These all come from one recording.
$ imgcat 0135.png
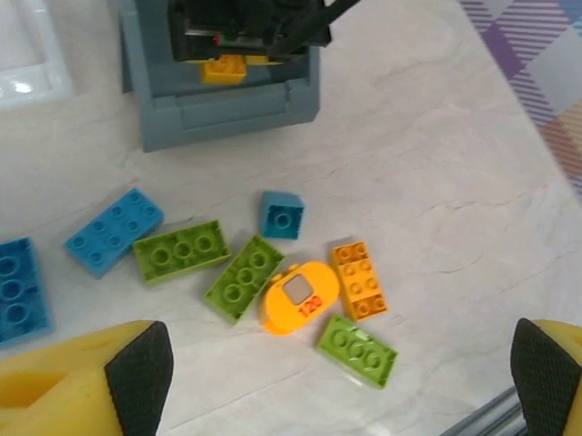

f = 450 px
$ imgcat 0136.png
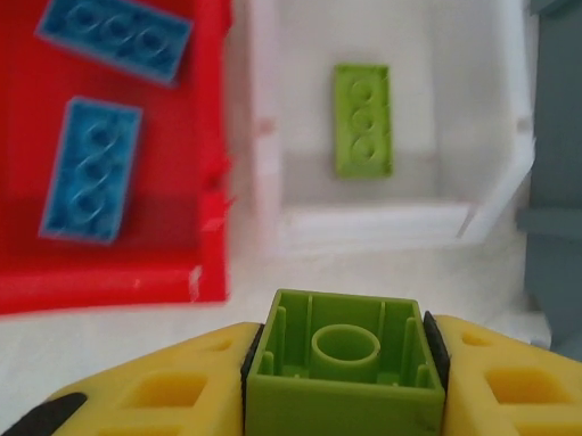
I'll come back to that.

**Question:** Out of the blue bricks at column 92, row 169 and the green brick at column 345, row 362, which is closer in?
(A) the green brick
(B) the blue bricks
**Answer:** A

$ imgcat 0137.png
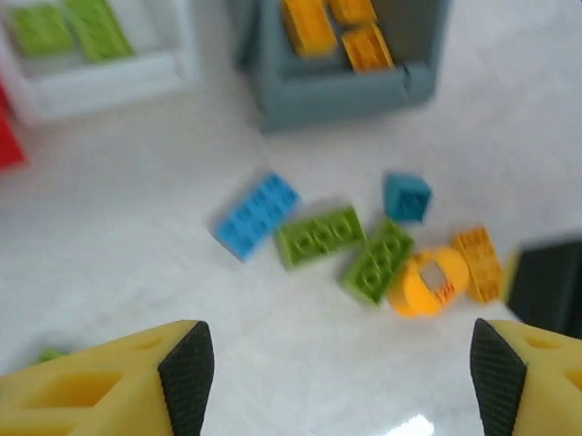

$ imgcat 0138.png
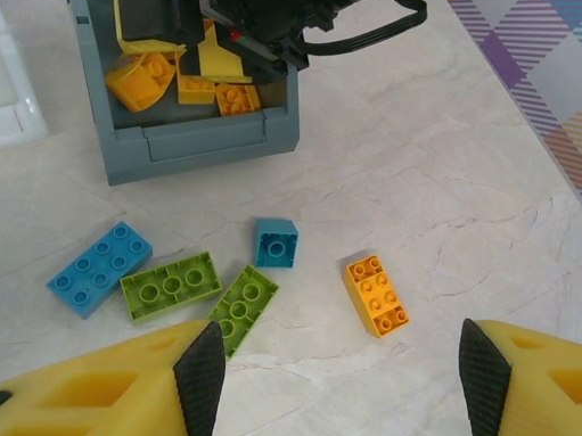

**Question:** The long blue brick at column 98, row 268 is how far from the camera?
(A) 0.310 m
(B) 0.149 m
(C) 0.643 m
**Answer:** A

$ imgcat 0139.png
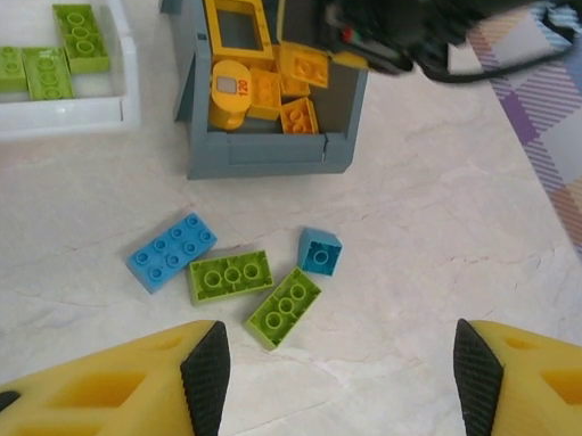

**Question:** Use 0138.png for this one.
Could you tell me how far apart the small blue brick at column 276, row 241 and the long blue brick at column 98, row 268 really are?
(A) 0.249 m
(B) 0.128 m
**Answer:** B

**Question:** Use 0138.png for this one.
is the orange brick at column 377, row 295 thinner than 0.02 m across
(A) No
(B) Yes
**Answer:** A

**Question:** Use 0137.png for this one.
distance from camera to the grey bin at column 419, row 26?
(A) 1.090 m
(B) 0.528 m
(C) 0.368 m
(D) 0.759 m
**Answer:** C

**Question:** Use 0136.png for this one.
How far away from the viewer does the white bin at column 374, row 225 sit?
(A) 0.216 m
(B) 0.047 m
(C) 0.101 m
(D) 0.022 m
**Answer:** A

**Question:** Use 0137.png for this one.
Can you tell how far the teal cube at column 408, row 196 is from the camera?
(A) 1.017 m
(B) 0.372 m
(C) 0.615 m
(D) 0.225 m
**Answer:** B

